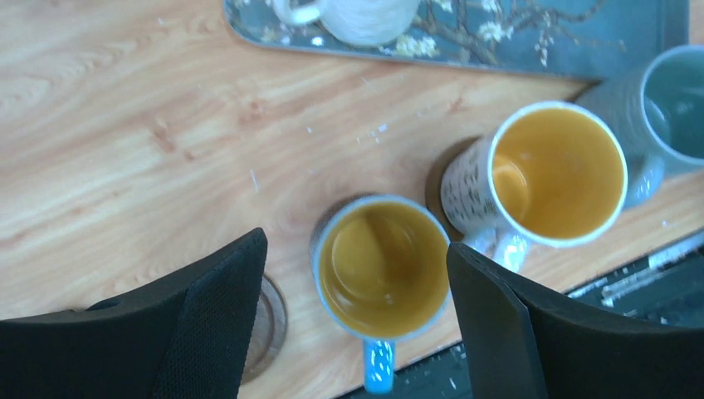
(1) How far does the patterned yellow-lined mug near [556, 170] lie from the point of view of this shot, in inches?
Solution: Depth: 10.8 inches.
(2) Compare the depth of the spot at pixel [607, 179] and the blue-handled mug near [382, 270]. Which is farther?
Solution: The blue-handled mug near [382, 270] lies farther out.
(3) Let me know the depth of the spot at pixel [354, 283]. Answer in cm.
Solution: About 32.0 centimetres.
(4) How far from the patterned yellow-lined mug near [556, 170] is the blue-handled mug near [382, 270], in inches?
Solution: Roughly 6.5 inches in a straight line.
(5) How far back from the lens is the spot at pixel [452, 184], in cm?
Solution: Estimated at 28.8 centimetres.
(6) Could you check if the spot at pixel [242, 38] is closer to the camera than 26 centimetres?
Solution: No
